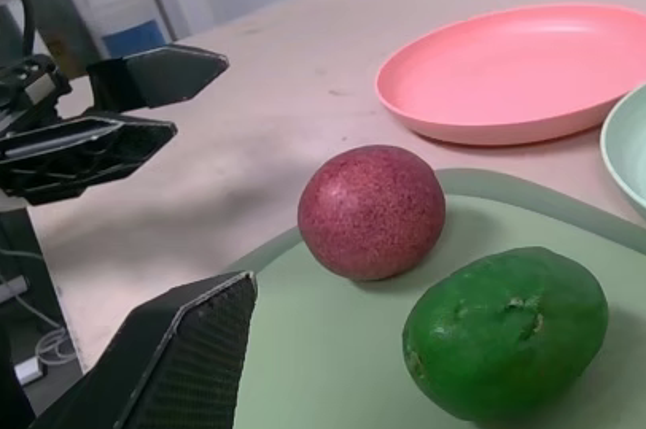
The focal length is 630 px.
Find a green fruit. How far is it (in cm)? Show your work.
Position in the image: (500, 337)
Endpoints: (415, 381), (600, 288)
Span in pixels = √((600 - 415)² + (381 - 288)²) = 207 px
Actual span ≈ 6.6 cm
Distance = focal length × actual span / span in pixels = 630 × 6.6 / 207 = 20.1 cm
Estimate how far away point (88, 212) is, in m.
0.42
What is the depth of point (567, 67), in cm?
43.1
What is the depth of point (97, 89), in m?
0.31
